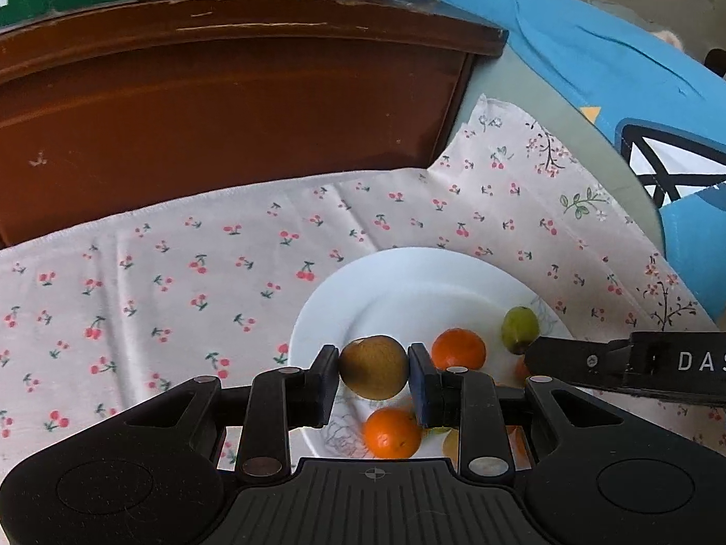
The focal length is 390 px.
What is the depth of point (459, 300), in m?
0.281
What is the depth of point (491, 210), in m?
0.362
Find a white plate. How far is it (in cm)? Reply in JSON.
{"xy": [408, 296], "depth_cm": 27.3}
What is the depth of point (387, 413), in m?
0.183
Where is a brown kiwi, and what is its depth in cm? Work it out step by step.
Pixel: (374, 366)
Edge pixels: (373, 336), (373, 399)
Apparent span = 399 - 336 = 63 px
Physical span ~ 2.4 cm
Depth = focal length * physical span / apparent span = 390 * 2.4 / 63 = 14.9 cm
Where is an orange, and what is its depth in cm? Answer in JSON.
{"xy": [391, 432], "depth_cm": 17.5}
